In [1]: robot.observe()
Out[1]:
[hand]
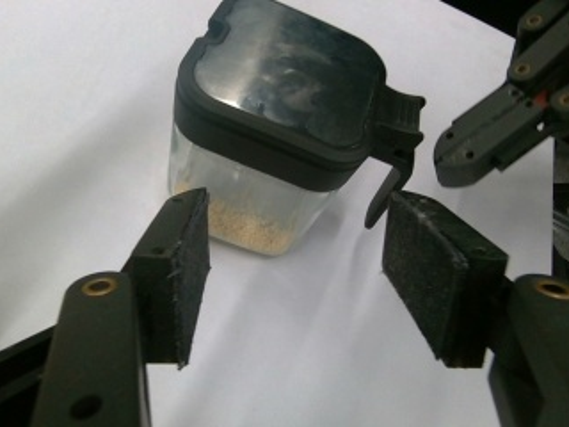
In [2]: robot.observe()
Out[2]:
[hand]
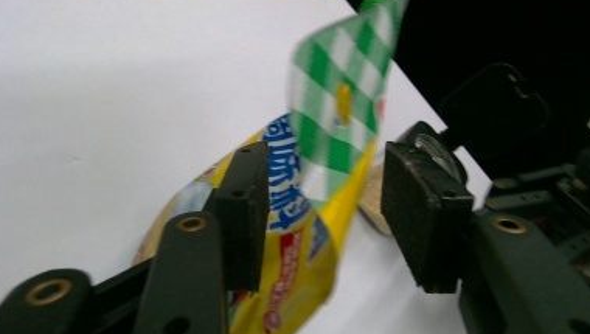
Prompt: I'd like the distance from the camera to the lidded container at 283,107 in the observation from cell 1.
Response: about 13.4 cm

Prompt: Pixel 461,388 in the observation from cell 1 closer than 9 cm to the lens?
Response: no

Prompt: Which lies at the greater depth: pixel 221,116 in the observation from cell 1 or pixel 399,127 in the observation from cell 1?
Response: pixel 399,127 in the observation from cell 1

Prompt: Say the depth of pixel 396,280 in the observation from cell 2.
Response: about 31.7 cm

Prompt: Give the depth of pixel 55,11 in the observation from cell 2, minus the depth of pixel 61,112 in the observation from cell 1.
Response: 4.5 cm

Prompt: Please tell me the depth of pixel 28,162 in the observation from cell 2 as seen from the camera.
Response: about 19.2 cm

